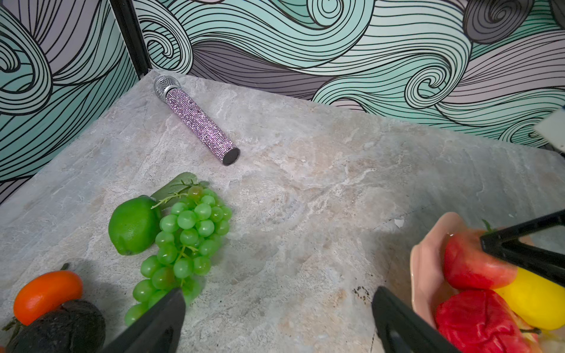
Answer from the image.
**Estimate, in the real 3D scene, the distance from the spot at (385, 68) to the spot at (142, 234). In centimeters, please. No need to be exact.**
roughly 57 cm

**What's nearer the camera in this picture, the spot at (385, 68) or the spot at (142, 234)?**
the spot at (142, 234)

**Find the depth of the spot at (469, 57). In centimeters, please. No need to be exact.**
roughly 45 cm

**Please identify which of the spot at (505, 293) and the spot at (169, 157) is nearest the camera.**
the spot at (505, 293)

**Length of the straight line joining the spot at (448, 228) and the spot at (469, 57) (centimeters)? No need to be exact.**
roughly 42 cm

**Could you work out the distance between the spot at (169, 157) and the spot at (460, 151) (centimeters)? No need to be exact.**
roughly 65 cm

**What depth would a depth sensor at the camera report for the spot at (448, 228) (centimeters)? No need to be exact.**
roughly 26 cm

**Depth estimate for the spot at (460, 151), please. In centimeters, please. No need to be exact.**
roughly 48 cm

